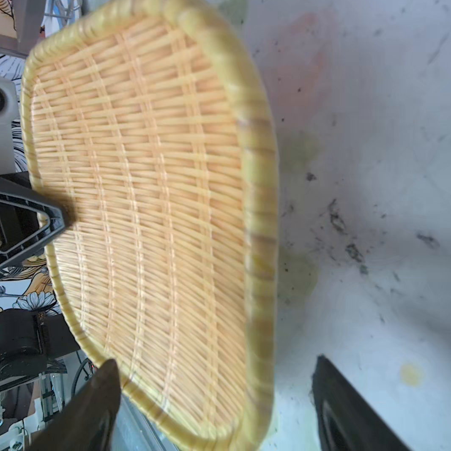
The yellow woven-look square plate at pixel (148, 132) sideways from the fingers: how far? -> 35 millimetres to the left.
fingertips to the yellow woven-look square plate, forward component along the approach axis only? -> 79 millimetres.
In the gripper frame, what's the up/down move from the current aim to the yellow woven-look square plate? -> 56 millimetres up.
